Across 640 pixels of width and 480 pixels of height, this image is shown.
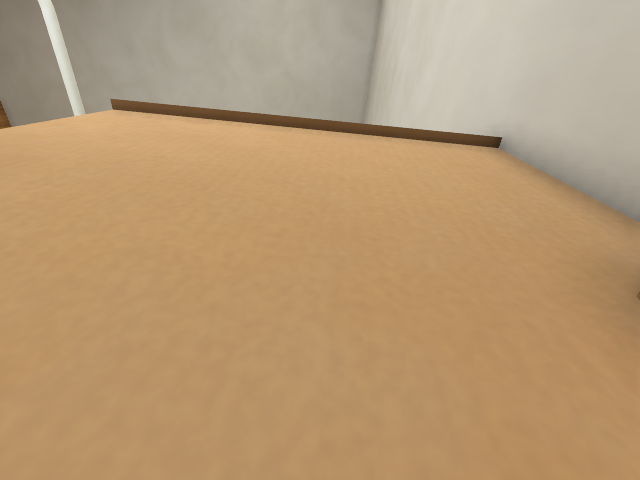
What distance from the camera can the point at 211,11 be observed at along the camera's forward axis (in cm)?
223.6

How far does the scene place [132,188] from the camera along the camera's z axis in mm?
163

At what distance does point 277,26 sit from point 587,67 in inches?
108.55

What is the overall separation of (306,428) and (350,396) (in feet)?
0.047

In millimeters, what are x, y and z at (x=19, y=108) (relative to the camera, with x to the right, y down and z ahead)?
(-3317, -1452, 2736)

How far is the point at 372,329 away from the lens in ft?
0.289

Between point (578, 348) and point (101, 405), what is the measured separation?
15.0 centimetres

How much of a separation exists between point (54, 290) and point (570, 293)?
211mm

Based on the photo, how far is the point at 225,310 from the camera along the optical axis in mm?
90

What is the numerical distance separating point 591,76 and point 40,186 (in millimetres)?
445

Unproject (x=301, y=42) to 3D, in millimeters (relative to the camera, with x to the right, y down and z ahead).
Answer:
(-170, -1818, 2282)

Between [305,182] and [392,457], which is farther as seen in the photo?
[305,182]

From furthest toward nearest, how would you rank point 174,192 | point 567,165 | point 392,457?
1. point 567,165
2. point 174,192
3. point 392,457

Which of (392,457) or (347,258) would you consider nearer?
(392,457)

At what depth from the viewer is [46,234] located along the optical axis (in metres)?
0.118

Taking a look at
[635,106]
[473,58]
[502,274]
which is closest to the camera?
[502,274]

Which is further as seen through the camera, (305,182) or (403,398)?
(305,182)

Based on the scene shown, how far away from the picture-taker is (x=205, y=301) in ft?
0.304

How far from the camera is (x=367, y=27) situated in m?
2.198

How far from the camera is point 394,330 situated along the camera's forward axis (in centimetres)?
8.8

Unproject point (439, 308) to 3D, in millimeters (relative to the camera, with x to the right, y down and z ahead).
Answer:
(47, 27, 98)

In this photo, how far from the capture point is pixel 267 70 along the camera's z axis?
2.398 metres

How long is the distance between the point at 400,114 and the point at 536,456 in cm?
107.5
